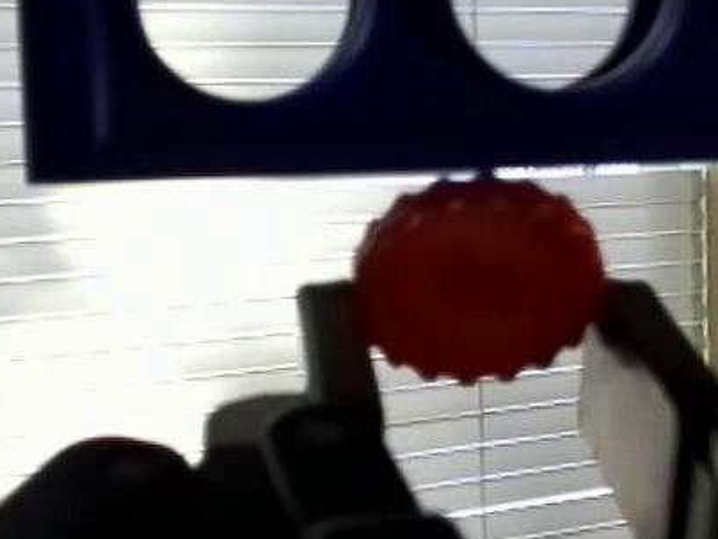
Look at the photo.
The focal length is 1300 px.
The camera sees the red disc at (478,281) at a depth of 15.7 centimeters.
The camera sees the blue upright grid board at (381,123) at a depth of 14.1 centimeters.
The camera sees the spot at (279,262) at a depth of 77.8 centimeters.
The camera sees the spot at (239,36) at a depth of 74.7 centimeters.
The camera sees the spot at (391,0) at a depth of 14.0 centimeters.
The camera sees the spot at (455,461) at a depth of 82.9 centimeters.
